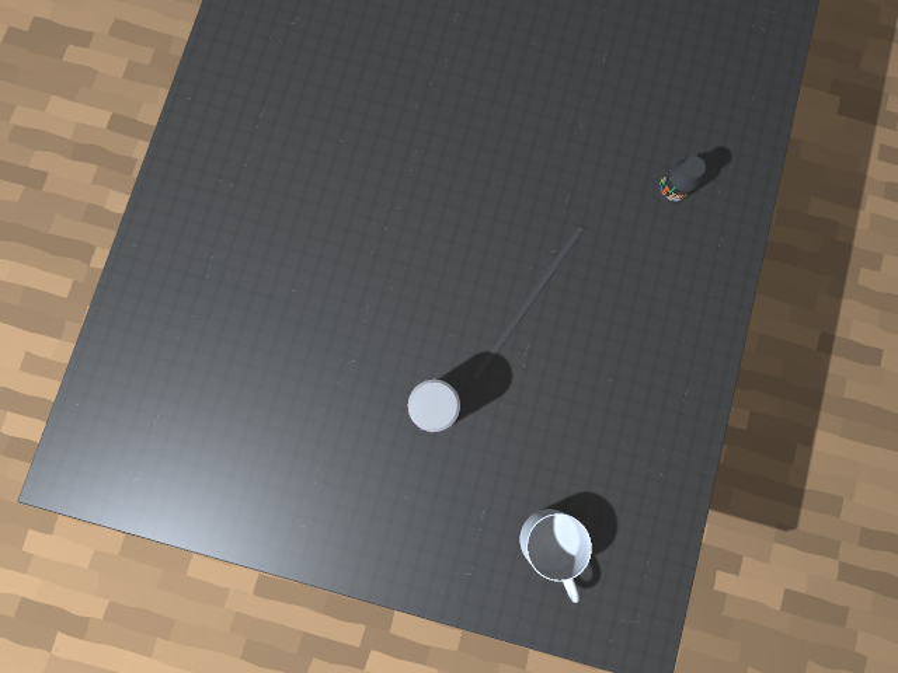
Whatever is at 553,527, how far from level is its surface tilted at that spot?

0 deg

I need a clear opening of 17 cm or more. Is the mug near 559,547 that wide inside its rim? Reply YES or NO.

NO

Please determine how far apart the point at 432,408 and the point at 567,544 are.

29 cm

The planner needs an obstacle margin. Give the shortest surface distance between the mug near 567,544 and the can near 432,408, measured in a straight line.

17 cm

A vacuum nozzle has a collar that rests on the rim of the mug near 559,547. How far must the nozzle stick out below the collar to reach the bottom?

6 cm

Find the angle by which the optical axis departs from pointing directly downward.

9 deg

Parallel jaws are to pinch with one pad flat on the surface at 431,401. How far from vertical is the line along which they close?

0 deg

